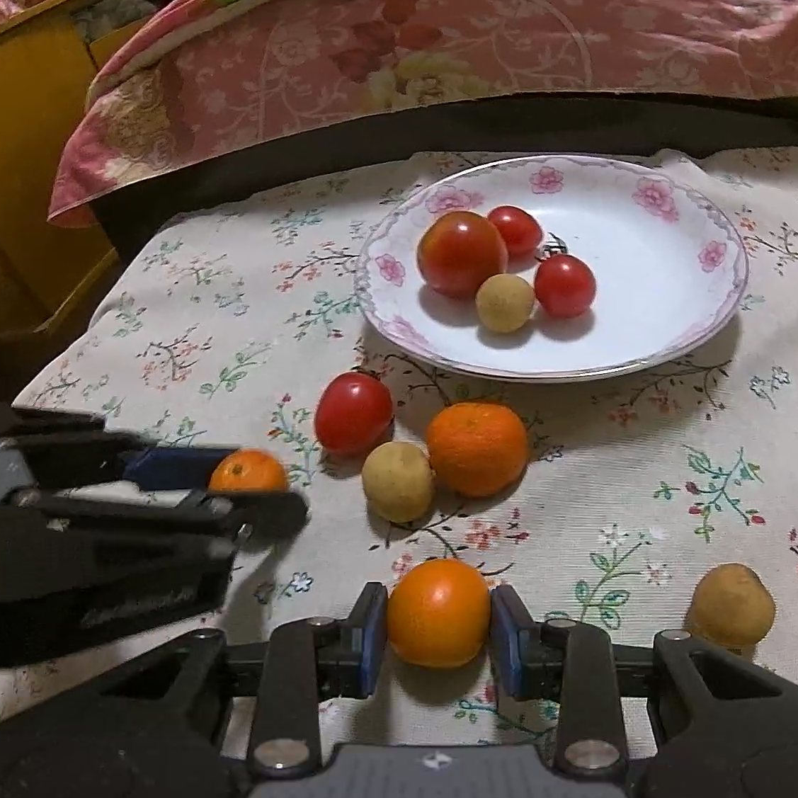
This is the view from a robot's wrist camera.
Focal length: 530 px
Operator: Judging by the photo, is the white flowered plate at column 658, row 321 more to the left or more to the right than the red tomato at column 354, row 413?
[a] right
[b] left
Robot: a
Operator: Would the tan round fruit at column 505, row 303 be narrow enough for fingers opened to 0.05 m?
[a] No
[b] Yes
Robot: b
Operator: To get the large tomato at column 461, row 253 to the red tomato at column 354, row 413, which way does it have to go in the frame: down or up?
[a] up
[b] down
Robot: b
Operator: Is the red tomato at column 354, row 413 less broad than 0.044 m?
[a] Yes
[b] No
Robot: a
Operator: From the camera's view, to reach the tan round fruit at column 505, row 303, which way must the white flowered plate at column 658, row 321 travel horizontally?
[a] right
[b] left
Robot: b
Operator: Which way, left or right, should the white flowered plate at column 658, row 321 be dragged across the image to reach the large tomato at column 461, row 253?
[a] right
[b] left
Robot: b
